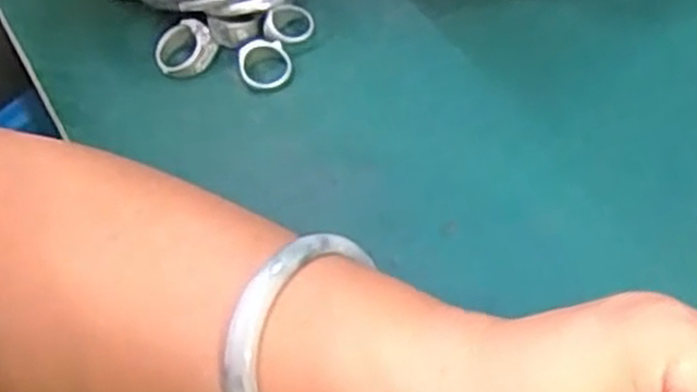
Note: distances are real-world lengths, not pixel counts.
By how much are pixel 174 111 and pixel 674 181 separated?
0.748 feet

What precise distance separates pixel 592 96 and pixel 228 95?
0.552ft

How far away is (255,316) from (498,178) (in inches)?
5.21

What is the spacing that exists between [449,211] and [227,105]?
0.120 metres

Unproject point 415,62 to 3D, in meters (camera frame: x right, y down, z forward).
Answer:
(0.032, -0.063, 0.379)

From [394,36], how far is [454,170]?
8.9 centimetres

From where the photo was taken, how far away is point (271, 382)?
0.794ft

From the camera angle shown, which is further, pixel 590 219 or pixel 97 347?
pixel 590 219

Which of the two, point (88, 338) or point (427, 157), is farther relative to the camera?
point (427, 157)

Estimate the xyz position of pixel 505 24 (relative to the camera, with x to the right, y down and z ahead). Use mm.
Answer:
(77, -85, 385)

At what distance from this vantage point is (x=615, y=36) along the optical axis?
0.371 metres

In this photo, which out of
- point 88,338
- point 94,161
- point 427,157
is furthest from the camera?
point 427,157

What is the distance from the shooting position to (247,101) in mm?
384

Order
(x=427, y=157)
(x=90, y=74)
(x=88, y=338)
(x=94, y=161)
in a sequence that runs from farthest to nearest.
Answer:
1. (x=90, y=74)
2. (x=427, y=157)
3. (x=94, y=161)
4. (x=88, y=338)

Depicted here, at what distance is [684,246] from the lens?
11.82 inches

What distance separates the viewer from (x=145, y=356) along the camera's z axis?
0.860ft

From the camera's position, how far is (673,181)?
321 millimetres

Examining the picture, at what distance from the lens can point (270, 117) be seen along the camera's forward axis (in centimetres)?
37.8

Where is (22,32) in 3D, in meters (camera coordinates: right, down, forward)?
(-0.155, -0.081, 0.434)

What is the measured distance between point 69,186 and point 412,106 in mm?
143

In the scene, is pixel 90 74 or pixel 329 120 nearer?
pixel 329 120

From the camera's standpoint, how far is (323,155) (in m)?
0.359

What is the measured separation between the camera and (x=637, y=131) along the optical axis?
34.0cm
